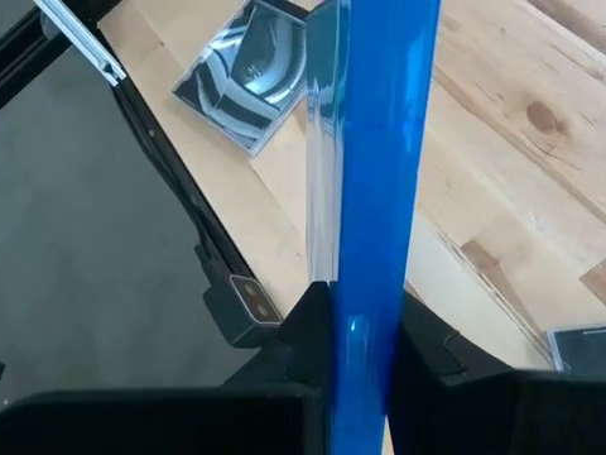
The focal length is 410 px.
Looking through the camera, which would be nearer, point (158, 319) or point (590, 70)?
point (590, 70)

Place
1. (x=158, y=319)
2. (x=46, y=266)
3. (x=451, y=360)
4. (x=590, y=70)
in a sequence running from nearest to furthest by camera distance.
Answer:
(x=451, y=360), (x=590, y=70), (x=158, y=319), (x=46, y=266)

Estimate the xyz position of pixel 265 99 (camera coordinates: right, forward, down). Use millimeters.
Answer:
(-35, 386, -120)

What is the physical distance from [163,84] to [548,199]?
38.3 centimetres

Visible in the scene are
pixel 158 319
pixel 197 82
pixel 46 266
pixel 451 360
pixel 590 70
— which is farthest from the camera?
pixel 46 266

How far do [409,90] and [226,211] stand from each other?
31.3cm

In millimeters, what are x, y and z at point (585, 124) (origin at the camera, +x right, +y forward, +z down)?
(205, 291, -75)

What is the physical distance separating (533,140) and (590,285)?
0.361ft

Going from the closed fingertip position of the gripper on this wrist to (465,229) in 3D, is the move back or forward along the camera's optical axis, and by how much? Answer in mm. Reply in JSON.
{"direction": "forward", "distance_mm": 189}

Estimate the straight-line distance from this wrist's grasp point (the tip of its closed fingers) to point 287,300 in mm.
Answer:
223

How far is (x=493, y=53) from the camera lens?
329 millimetres

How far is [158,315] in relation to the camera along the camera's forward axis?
131.7 centimetres

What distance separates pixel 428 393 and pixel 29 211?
1.952 m

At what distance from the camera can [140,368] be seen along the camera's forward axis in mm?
1287

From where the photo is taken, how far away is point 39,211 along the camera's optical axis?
5.376ft

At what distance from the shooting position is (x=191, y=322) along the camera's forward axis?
1268 millimetres

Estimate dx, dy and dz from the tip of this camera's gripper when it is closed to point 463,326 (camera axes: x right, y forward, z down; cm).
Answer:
(9.9, 17.1, 4.9)

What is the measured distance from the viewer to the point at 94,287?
143.9 centimetres

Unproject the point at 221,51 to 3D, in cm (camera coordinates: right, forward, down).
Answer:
(-8.3, 42.1, -18.0)

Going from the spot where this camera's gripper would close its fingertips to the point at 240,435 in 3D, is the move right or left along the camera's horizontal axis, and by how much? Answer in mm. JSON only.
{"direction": "left", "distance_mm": 18}

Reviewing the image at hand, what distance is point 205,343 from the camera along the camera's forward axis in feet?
4.036

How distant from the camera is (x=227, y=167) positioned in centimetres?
38.2

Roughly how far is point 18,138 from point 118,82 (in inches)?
67.82

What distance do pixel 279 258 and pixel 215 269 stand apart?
0.058 m

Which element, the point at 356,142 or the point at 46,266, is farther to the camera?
the point at 46,266

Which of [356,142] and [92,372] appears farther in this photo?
[92,372]

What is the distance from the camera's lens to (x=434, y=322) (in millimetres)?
79
